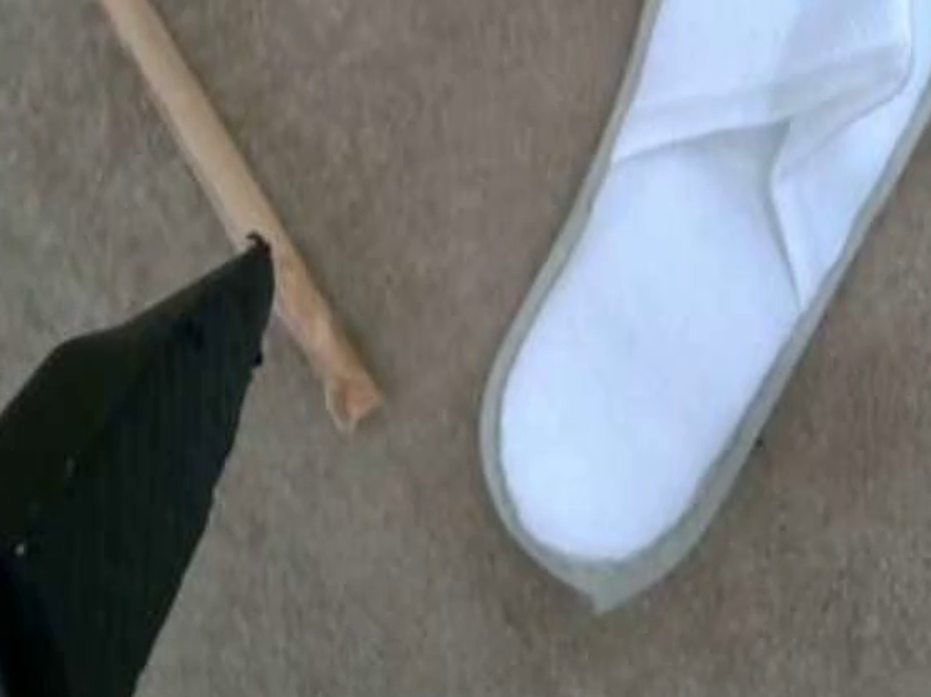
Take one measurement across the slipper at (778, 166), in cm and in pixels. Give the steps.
Real size ≈ 10.1 cm
Opposite edges: (617, 103), (878, 206)
Size in the image = √((878 - 617)² + (206 - 103)²) = 281 px
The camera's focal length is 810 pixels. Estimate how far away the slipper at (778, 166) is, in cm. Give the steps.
Distance = focal length · real size / size in the image = 810 · 10.1 / 281 = 29.1 cm
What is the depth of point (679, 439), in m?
0.28
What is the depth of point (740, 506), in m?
0.30
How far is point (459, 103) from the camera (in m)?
0.32
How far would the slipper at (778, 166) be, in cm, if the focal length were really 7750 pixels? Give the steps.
Distance = focal length · real size / size in the image = 7750 · 10.1 / 281 = 278.6 cm
